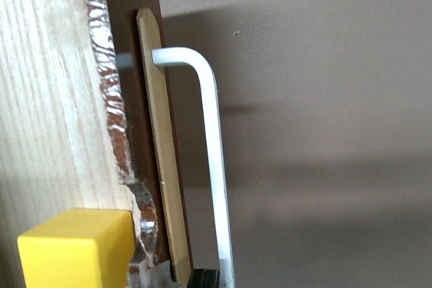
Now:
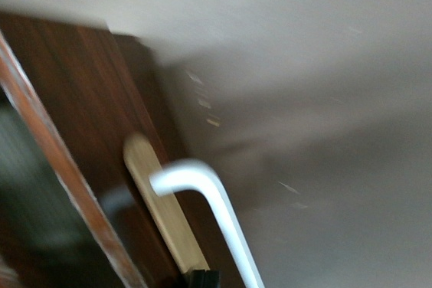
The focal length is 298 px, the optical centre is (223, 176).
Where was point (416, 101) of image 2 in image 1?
[279, 105]
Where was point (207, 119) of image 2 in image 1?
hidden
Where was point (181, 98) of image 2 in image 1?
hidden
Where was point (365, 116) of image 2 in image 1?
[236, 109]
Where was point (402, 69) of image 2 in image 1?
[269, 73]
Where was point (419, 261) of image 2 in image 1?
[274, 264]
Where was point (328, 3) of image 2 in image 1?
[215, 3]
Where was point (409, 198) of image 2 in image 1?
[269, 197]
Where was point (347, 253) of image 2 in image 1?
[211, 243]
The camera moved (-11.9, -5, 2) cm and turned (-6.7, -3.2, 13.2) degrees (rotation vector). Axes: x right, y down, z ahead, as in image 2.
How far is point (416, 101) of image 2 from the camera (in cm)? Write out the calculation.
Same point in image 1: (279, 105)
Lens distortion: small
With the camera's turn undone = (279, 105) rotated by (6.7, 3.2, -13.2) degrees = (276, 53)
Disparity in x = 276 - 416 = -140 px
Pixels from centre = 276 - 223 = 53 px
Depth = (focal length × move right - pixels from centre × move ahead) / disparity = (298 × (-11.9) - 53 × 2) / (-140) = (-3546.2 - 106) / (-140) = -3652.2 / (-140) = 26.1 cm
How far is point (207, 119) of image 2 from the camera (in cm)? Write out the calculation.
Same point in image 1: hidden, so can't triangulate
Estimated depth ≈ 29.0 cm
